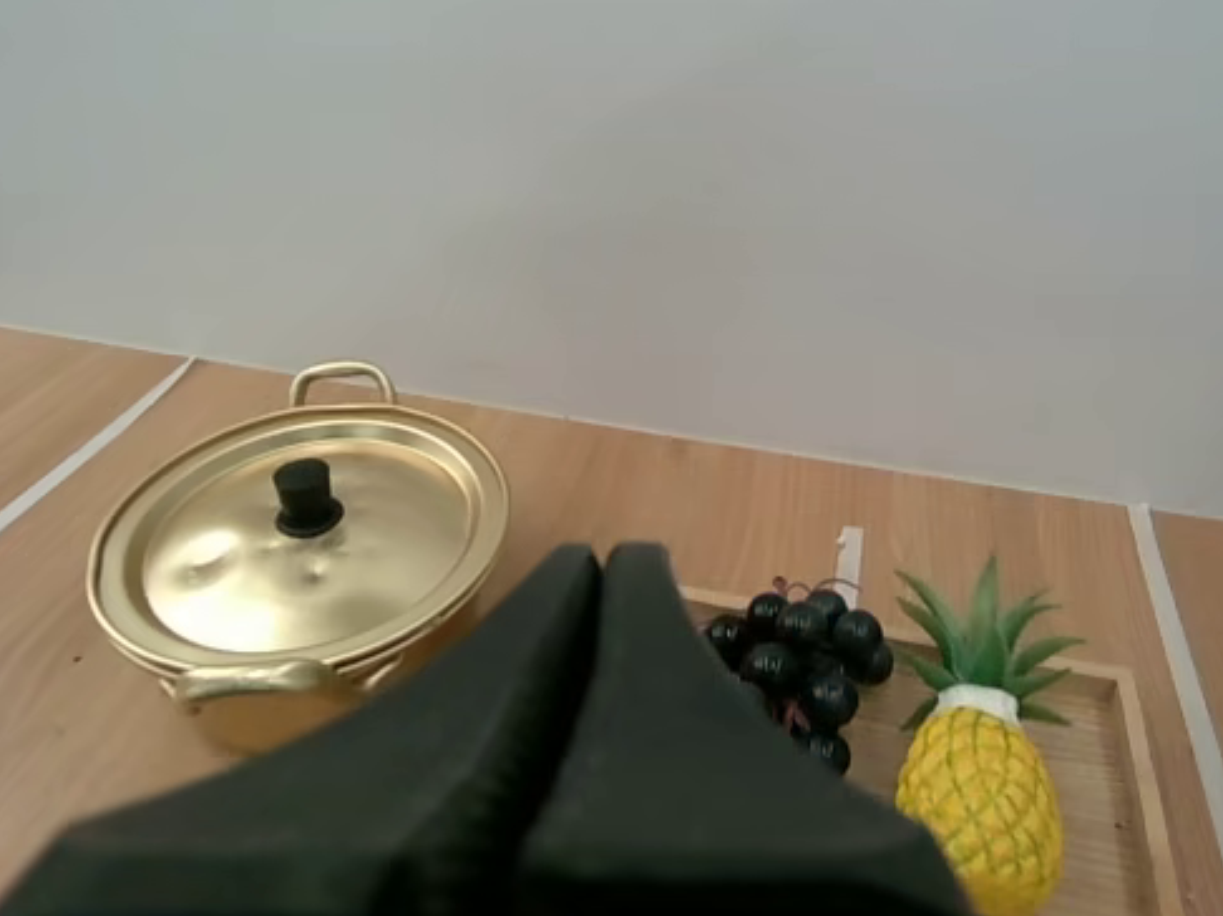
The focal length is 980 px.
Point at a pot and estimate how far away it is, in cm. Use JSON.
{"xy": [298, 554], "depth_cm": 40.4}
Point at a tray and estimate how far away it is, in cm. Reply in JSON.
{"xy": [1146, 771], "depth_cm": 39.3}
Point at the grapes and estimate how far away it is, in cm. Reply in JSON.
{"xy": [806, 650], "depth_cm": 39.7}
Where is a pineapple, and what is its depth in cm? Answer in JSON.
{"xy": [982, 781], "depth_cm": 33.8}
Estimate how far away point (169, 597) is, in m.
0.39
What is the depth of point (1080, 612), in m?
0.50
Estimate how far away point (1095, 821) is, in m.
0.39
